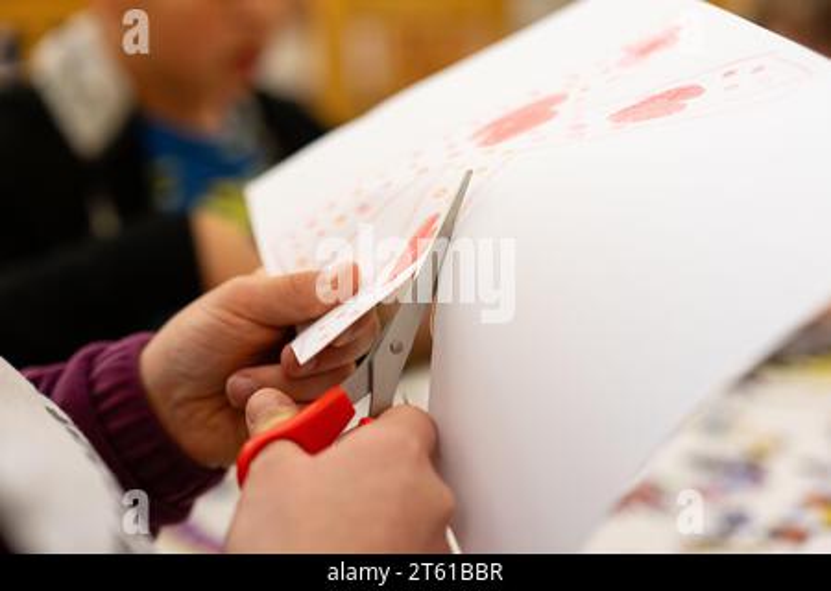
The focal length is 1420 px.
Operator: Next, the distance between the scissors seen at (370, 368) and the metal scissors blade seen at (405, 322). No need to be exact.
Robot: The scissors seen at (370, 368) and the metal scissors blade seen at (405, 322) are 2 centimetres apart.
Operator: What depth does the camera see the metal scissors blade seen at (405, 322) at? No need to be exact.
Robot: The metal scissors blade seen at (405, 322) sits 45 centimetres from the camera.
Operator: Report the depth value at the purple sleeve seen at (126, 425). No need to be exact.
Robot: Relative to the camera, the purple sleeve seen at (126, 425) sits at a depth of 53 centimetres.
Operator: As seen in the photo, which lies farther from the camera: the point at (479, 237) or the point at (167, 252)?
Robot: Between the point at (479, 237) and the point at (167, 252), the one lying at greater depth is the point at (167, 252).
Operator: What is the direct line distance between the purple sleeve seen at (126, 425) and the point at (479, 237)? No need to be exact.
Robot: In the real scene, the purple sleeve seen at (126, 425) and the point at (479, 237) are separated by 17 centimetres, point to point.
